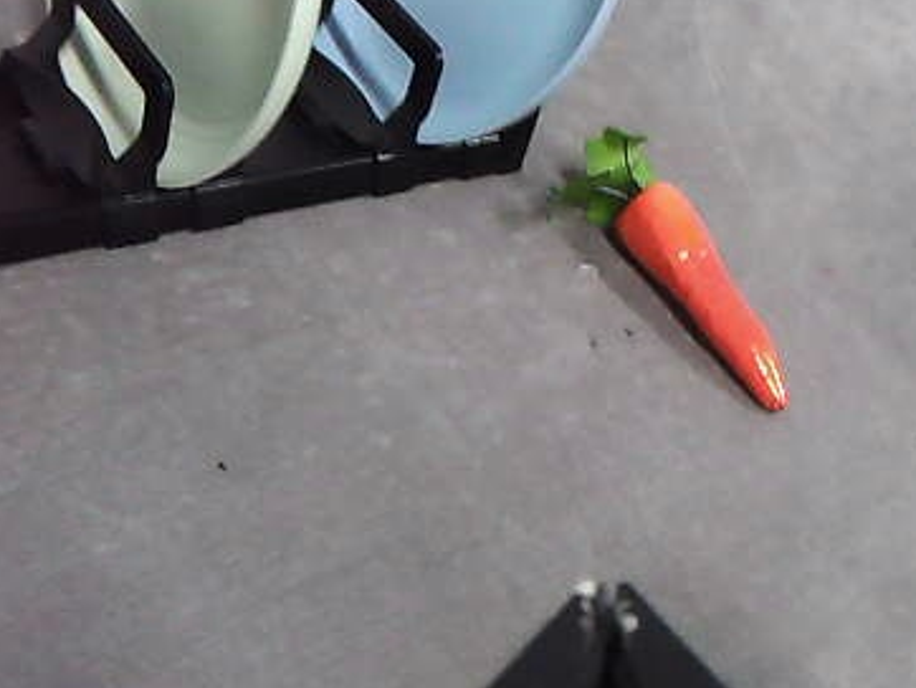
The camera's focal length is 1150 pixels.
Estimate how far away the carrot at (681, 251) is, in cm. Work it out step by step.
Physical size ≈ 14.6 cm
Opposite edges: (587, 158), (772, 341)
Size in pixels = √((772 - 587)² + (341 - 158)²) = 260 px
Distance = focal length × physical size / size in pixels = 1150 × 14.6 / 260 = 64.6 cm
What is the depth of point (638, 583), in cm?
47.2
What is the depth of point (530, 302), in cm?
57.3
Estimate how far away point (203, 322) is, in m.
0.49
